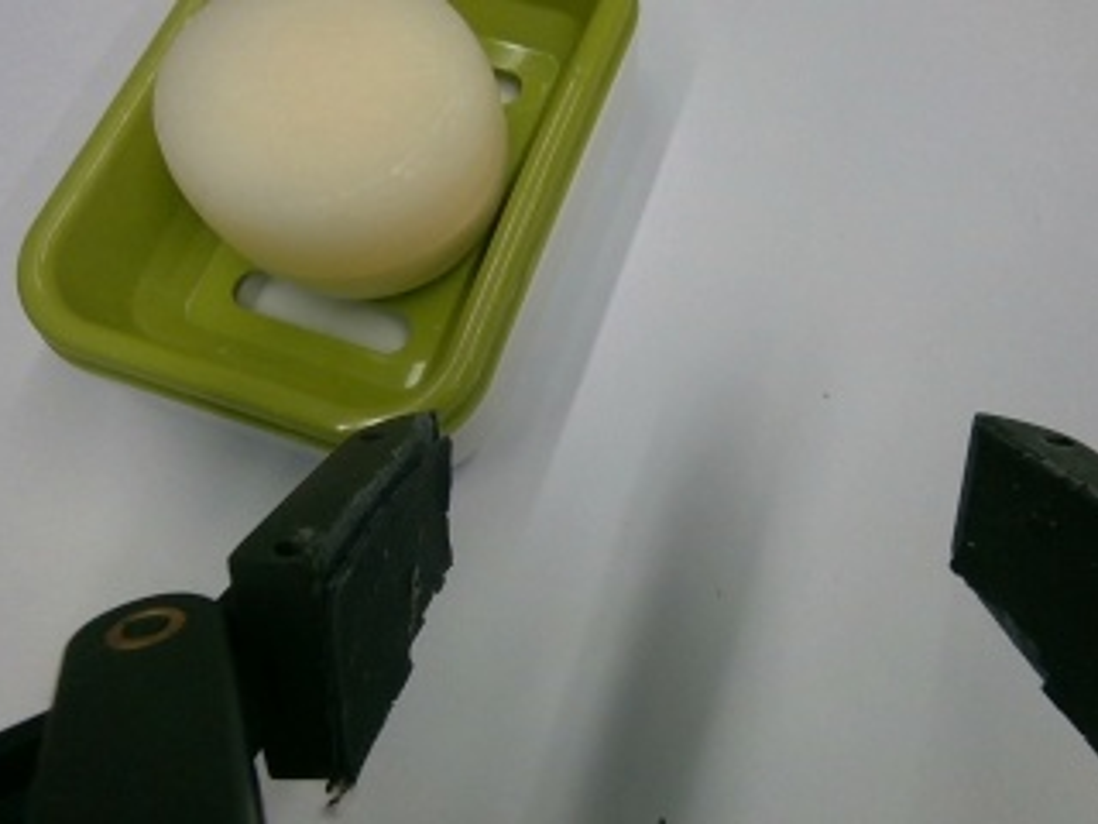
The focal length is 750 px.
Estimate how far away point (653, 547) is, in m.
0.161
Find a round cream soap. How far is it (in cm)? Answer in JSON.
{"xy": [337, 139], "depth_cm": 13.7}
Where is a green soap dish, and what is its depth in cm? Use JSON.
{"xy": [94, 310], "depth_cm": 14.7}
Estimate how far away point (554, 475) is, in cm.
16.5
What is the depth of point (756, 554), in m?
0.161
